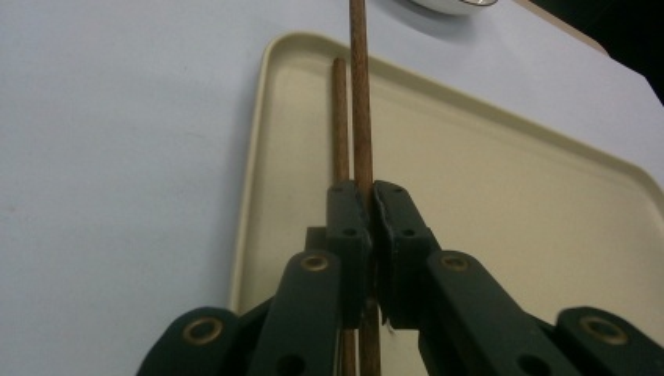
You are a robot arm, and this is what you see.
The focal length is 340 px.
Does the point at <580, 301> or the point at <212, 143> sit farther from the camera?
the point at <580, 301>
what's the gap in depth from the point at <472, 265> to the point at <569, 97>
approximately 0.285 metres
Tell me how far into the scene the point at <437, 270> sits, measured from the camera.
approximately 0.069 metres
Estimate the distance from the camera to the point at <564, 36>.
approximately 0.440 metres
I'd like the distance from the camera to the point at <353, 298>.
approximately 0.076 metres
